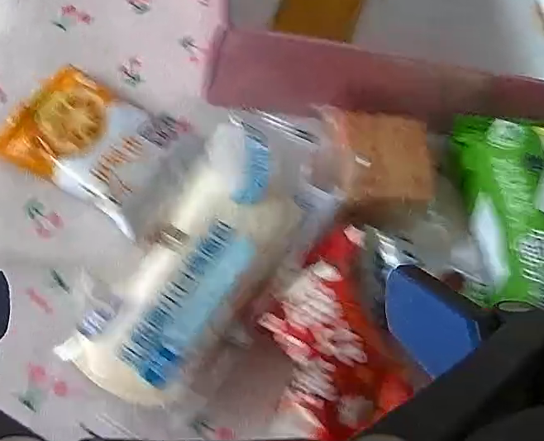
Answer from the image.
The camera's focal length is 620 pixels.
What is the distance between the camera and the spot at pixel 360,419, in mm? 180
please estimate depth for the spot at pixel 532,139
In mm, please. 223
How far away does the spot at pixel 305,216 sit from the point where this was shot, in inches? 8.3
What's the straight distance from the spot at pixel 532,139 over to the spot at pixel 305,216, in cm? 9.6
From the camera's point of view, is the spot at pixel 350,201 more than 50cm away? no
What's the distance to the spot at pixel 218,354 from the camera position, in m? 0.201
